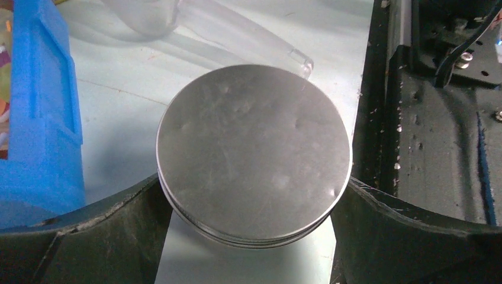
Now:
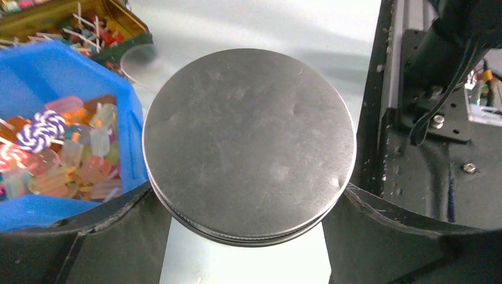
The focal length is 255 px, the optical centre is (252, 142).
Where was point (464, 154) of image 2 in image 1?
[495, 100]
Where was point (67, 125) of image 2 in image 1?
out of view
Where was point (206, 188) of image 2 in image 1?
moved
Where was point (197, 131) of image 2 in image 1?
moved
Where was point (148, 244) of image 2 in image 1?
on the gripper
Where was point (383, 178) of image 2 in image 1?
[399, 129]
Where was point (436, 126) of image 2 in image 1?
[461, 66]
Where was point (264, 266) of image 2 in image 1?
hidden
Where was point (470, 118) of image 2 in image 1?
[499, 59]
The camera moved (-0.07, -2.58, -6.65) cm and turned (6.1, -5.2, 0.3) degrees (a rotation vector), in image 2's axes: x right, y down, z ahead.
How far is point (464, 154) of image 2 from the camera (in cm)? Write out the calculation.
Same point in image 1: (495, 100)
Lens distortion: small
Corrected for the turn = (495, 100) rotated by (-6.1, 5.2, -0.3) degrees = (540, 123)
Parallax in x = 540 - 464 = 76 px
Pixels from centre = 540 - 252 = 288 px
Depth = (focal length · move right - pixels from centre · move ahead) / parallax = (255 · (-0.07) - 288 · (-6.65)) / 76 = (-17.85 - (-1915.2)) / 76 = 1897.35 / 76 = 25.0 cm
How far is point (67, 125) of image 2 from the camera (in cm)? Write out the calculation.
Same point in image 1: out of view, so can't triangulate
Depth ≈ 22.7 cm
